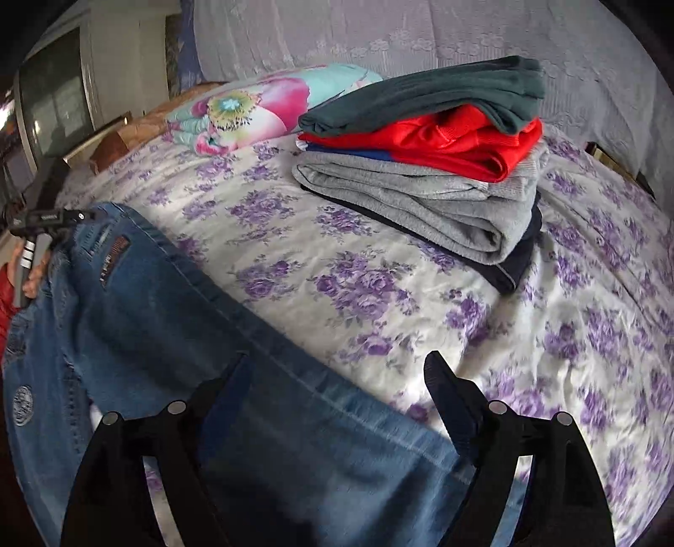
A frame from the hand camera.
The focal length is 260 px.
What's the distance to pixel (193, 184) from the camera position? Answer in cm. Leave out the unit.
30
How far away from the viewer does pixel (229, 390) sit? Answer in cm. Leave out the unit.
8
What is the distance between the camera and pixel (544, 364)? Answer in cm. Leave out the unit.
14
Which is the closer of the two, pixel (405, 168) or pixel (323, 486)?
pixel (323, 486)
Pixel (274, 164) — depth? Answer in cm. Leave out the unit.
34
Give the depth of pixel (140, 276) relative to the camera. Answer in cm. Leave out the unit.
18
